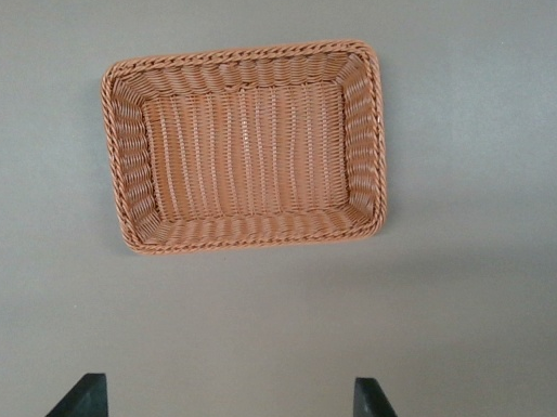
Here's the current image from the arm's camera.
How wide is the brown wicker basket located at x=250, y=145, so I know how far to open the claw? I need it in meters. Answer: 0.243 m
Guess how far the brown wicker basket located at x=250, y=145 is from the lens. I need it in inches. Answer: 22.8 in
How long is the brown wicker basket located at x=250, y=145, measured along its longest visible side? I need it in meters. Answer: 0.343 m
